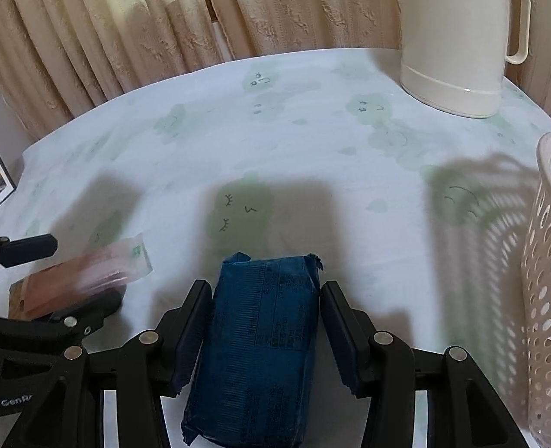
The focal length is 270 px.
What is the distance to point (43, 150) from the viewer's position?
1.173ft

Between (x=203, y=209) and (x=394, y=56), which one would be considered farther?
(x=394, y=56)

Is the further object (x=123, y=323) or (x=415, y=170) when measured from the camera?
(x=415, y=170)

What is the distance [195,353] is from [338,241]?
9.5cm

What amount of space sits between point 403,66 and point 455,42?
79 mm

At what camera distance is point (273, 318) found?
0.102 m

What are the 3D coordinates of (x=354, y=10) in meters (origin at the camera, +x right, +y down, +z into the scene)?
(0.238, -0.611, 0.559)

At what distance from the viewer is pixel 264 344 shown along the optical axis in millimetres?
95

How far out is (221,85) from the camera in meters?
0.306

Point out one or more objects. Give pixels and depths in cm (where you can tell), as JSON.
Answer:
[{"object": "green-patterned cloth", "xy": [264, 132], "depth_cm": 22.6}, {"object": "pinkish-white perforated basket", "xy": [545, 314]}, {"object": "dark blue wrapped snack block", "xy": [259, 352], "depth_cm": 9.3}, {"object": "white kettle jug", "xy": [458, 24]}]

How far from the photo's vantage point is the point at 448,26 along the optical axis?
0.146 metres

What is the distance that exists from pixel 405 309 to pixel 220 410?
94 mm

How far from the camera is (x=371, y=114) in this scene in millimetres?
217

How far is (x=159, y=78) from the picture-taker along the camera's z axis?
744 mm

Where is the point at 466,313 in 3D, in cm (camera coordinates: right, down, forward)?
(9.6, 4.5, 10.2)

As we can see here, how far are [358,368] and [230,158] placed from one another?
0.183 meters

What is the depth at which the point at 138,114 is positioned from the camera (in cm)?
32.1

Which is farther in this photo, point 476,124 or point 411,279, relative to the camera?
point 476,124
